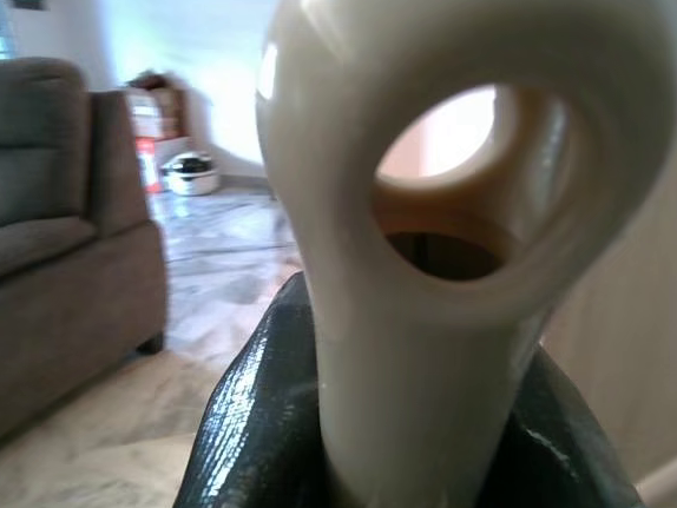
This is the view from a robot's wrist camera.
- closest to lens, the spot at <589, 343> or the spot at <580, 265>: spot at <580, 265>
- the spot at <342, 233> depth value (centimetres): 6
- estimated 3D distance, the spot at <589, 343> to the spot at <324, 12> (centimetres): 96
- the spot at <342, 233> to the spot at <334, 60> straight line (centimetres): 2
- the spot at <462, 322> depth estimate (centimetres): 6
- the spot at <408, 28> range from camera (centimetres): 5
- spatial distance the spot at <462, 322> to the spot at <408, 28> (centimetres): 3
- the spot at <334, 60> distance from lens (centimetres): 5
